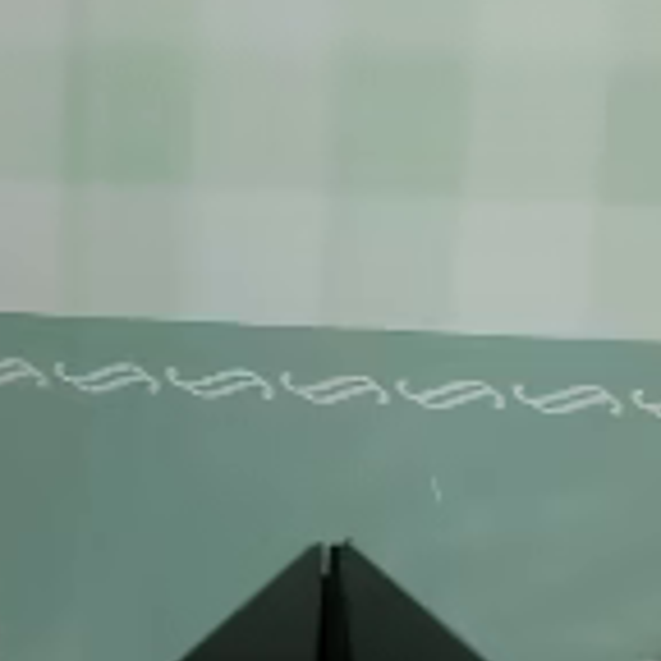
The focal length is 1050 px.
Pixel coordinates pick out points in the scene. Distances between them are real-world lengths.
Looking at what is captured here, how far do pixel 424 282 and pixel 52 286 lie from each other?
0.12 metres

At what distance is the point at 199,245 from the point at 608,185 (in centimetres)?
12.6

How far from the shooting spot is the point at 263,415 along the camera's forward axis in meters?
0.34

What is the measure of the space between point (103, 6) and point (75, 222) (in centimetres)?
6.5

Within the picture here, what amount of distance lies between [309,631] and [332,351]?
181 mm

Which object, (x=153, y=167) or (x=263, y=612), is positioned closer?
(x=263, y=612)

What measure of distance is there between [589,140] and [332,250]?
84 millimetres

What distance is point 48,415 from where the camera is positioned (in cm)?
34.1

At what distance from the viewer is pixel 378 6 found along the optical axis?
12.41 inches

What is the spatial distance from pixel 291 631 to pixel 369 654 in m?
0.01

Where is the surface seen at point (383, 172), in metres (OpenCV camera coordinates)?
(0.016, -0.048, 0.323)

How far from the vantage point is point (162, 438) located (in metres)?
0.34

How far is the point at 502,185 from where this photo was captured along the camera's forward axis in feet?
1.05

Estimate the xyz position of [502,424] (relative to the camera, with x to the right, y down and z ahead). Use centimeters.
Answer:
(5.5, 3.0, 33.4)

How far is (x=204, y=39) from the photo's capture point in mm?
320

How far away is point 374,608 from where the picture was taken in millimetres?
160

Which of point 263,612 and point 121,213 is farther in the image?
point 121,213

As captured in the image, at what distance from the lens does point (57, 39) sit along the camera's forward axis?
322 millimetres

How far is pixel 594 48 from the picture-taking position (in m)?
0.31

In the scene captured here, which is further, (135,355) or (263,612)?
(135,355)

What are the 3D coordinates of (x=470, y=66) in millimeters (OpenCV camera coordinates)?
(42, -78, 317)
